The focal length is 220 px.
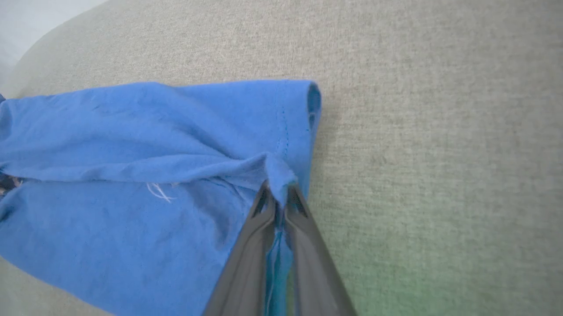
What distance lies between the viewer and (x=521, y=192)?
0.269ft

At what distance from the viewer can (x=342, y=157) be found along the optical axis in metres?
0.108

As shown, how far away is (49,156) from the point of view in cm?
17.5

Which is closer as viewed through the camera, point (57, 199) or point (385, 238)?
point (385, 238)

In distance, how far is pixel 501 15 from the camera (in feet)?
0.358

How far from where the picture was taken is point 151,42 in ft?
0.671

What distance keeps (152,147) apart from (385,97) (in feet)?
0.465

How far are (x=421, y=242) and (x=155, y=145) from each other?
15.3 centimetres

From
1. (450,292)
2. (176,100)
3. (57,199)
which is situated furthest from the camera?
(57,199)

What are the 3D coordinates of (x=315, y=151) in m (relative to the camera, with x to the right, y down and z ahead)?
(0.018, -0.003, 0.114)

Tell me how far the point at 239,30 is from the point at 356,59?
9.7 cm

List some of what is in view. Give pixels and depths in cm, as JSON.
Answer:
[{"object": "garment", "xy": [132, 154], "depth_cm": 14.6}]

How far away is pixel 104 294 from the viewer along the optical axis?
124mm

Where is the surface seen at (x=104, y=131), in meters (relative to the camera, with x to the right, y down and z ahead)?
(-0.127, -0.019, 0.153)

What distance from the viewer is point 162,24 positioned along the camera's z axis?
0.701 ft

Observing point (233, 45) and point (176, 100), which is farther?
point (233, 45)

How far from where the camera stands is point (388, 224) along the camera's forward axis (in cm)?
9.4
